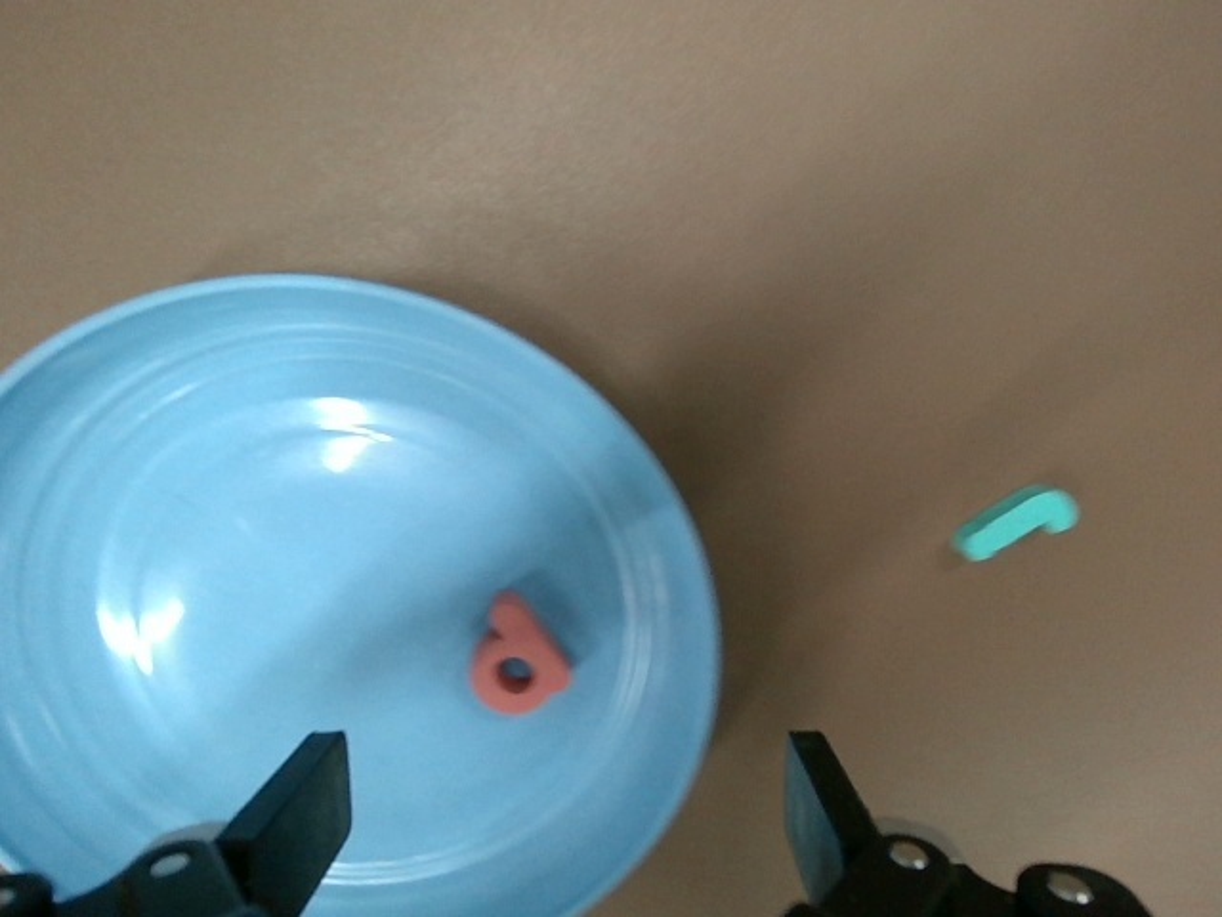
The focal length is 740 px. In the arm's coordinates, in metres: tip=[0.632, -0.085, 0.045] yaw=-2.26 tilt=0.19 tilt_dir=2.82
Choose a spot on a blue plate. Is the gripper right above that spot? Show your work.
Blue plate: at (228, 480)
Where the gripper would land: (568, 650)
Error right in the image ≈ -0.086 m
Error up in the image ≈ 0.052 m
Image right, in the arm's axes = (cos(yaw), sin(yaw)) = (cos(-2.26), sin(-2.26)) = (-0.636, -0.772)
Image up, in the arm's axes = (-sin(yaw), cos(yaw)) = (0.772, -0.636)
Move = error right × image right + error up × image up = -0.086 × (-0.636, -0.772) + 0.052 × (0.772, -0.636) = (0.095, 0.033) m
Target = tip + move = (0.632, -0.085) + (0.095, 0.033) = (0.727, -0.052) m
Length of the move = √(0.095² + 0.033²) = 0.101 m
Lined up (within 0.02 m)? 0.101 ≥ 0.02, so no
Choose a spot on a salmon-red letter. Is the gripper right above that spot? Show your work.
Salmon-red letter: at (516, 660)
Where the gripper would land: (568, 650)
Error right in the image ≈ -0.014 m
Error up in the image ≈ -0.003 m
Image right, in the arm's axes = (cos(yaw), sin(yaw)) = (cos(-2.26), sin(-2.26)) = (-0.636, -0.772)
Image up, in the arm's axes = (-sin(yaw), cos(yaw)) = (0.772, -0.636)
Move = error right × image right + error up × image up = -0.014 × (-0.636, -0.772) + (-0.003) × (0.772, -0.636) = (0.007, 0.013) m
Target = tip + move = (0.632, -0.085) + (0.007, 0.013) = (0.639, -0.072) m
Length of the move = √(0.007² + 0.013²) = 0.015 m
Lined up (within 0.02 m)? 0.015 < 0.02, so yes
